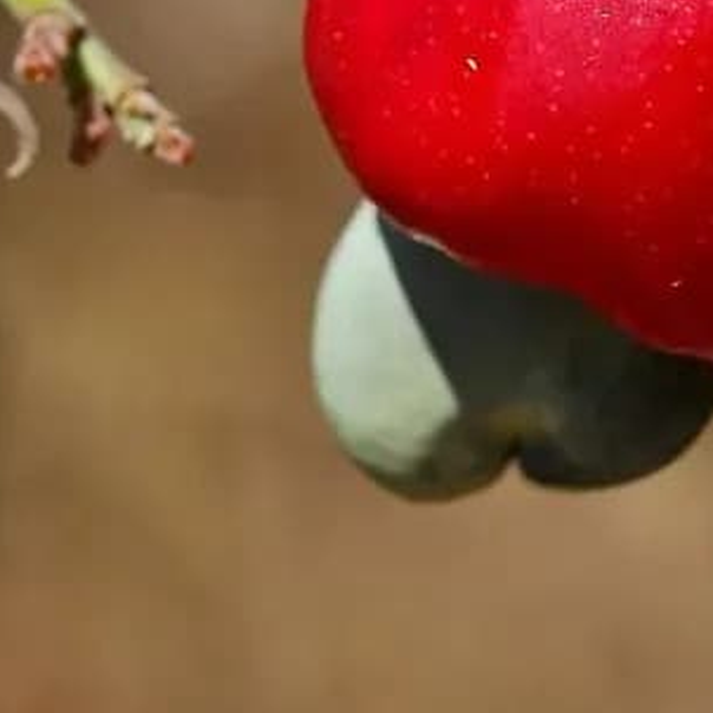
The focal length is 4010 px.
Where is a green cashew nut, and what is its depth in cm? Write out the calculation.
Location: (485, 376)
Opposite edges: (312, 329), (692, 435)
Apparent size = √((692 - 312)² + (435 - 329)²) = 395 px
Physical size ≈ 2.9 cm
Depth = focal length · physical size / apparent size = 4010 · 2.9 / 395 = 29.4 cm
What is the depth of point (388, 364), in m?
0.298
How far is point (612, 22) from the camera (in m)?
0.263
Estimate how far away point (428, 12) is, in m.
0.273
